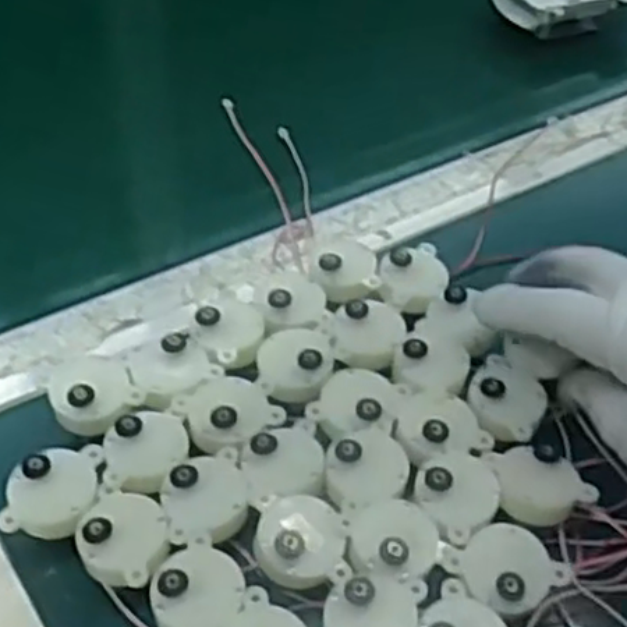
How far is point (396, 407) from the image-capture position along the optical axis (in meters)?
0.386

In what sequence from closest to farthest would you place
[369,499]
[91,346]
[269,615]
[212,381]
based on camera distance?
1. [269,615]
2. [369,499]
3. [212,381]
4. [91,346]

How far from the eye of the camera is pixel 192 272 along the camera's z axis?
47.1 centimetres

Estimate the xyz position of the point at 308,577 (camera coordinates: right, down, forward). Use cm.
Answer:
(-0.2, 9.4, 33.4)

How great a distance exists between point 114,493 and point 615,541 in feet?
0.636

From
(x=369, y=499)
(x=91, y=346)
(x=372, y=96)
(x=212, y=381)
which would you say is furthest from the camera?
(x=372, y=96)

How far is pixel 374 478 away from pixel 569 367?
9.6cm

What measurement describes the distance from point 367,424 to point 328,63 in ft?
2.403

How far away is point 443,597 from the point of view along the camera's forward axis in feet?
1.080

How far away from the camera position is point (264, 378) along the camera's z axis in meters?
0.396

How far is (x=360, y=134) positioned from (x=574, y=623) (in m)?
0.783

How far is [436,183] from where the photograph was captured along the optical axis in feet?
1.728

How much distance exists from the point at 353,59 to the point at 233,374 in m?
0.712

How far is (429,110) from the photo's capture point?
104.4 centimetres

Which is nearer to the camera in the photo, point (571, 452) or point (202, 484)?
point (202, 484)

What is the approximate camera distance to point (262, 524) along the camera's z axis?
0.342m

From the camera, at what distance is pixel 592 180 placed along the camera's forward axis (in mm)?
560

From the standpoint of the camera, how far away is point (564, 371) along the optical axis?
1.282 ft

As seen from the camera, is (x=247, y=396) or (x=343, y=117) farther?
(x=343, y=117)

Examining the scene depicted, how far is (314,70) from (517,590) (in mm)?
802

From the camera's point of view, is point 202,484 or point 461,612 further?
point 202,484

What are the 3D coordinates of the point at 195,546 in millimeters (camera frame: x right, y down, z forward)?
(-42, 84, 339)

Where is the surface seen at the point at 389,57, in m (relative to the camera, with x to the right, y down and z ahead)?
(0.083, -0.277, 1.035)
